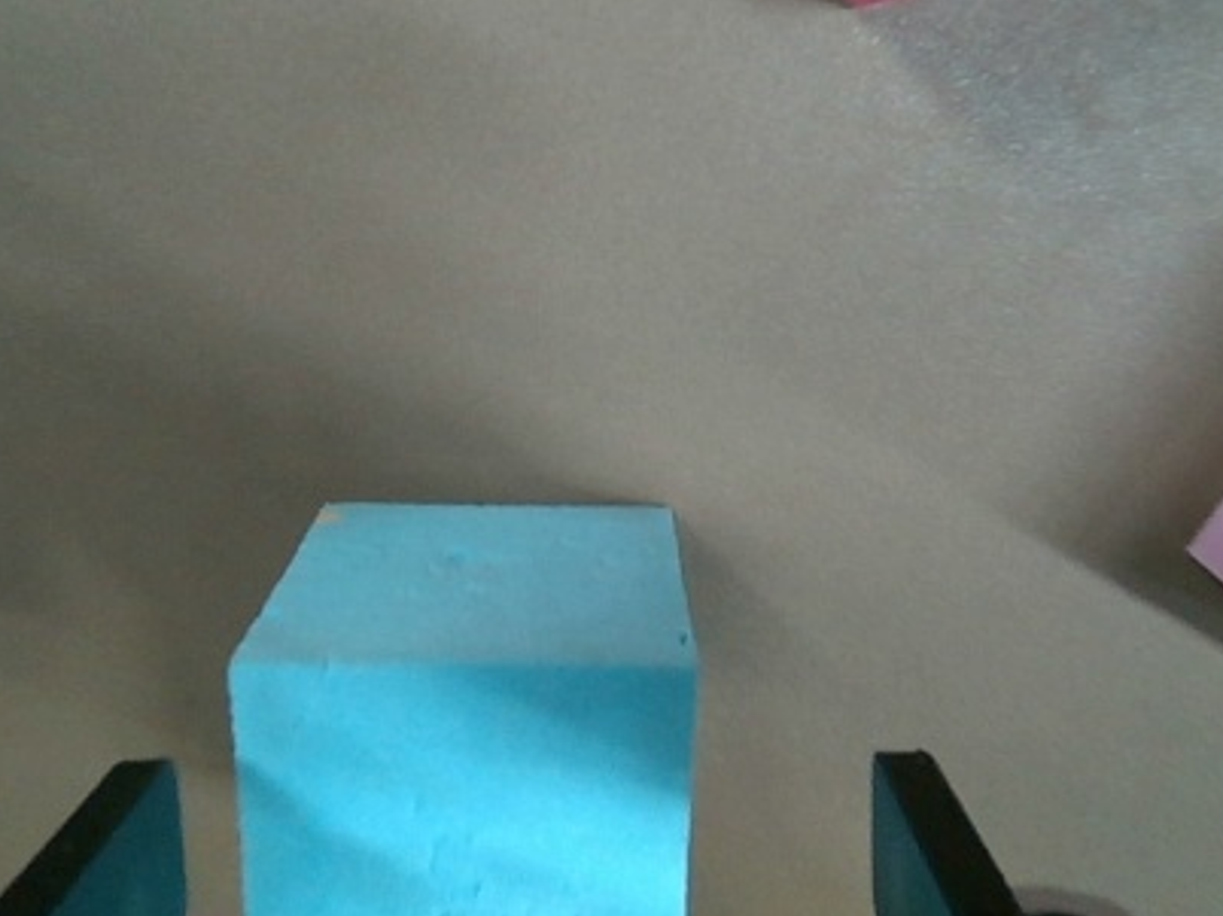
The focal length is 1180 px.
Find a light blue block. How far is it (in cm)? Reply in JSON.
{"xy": [460, 680], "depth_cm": 15.2}
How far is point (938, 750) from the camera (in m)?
0.22
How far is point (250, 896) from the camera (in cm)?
15.9
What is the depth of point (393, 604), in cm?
16.9
